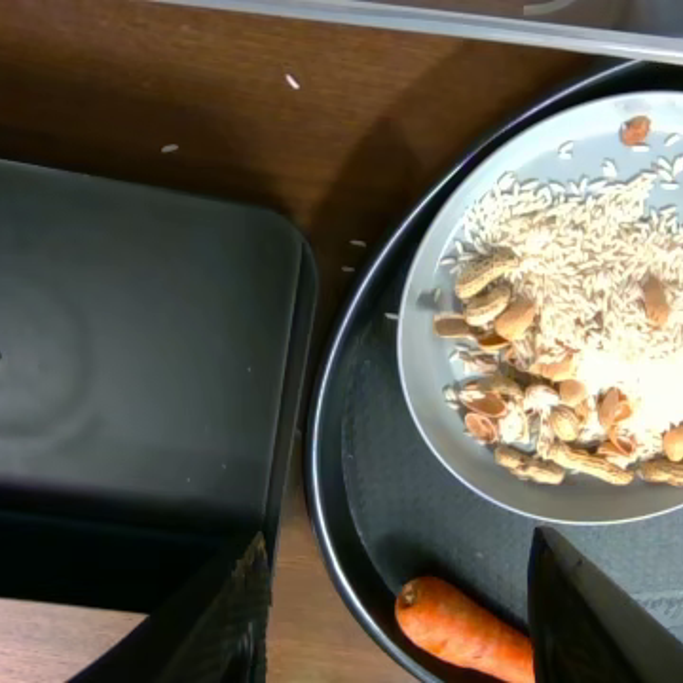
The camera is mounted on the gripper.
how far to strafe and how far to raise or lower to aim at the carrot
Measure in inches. 0.9 inches to the right / 7.2 inches down.
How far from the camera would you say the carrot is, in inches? Roughly 11.7 inches.
